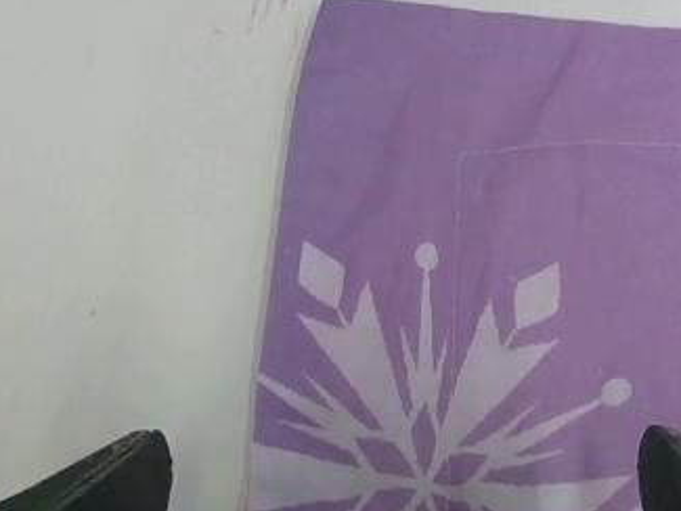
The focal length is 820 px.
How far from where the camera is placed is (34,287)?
0.21 m

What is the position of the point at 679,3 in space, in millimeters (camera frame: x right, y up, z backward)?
(103, 76, -249)

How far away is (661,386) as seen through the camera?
0.612ft

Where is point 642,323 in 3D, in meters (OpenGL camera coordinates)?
(0.074, -0.017, -0.195)

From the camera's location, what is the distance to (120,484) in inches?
4.92

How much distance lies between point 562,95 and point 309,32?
0.250ft

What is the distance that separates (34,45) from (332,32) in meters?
0.09

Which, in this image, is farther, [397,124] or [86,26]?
[86,26]

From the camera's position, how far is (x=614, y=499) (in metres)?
0.17

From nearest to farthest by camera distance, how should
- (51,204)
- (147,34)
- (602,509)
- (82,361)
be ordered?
(602,509) < (82,361) < (51,204) < (147,34)

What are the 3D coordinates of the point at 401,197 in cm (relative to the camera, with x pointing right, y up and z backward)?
(1.6, 1.5, -21.7)

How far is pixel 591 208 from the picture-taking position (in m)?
0.21

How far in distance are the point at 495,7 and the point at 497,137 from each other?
0.05 metres

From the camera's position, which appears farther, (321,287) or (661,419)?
(321,287)

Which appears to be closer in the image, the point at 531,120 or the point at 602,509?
the point at 602,509

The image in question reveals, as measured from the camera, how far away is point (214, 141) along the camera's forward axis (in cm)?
23.1

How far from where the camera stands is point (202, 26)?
25.3 cm

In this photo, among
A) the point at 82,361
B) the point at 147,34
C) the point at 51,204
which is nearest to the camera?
the point at 82,361

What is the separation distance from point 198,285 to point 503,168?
0.09 metres

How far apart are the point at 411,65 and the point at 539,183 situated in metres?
0.05

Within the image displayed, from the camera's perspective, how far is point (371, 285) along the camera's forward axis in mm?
204

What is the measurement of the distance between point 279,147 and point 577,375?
3.94 inches

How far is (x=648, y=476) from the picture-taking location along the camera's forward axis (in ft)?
0.45
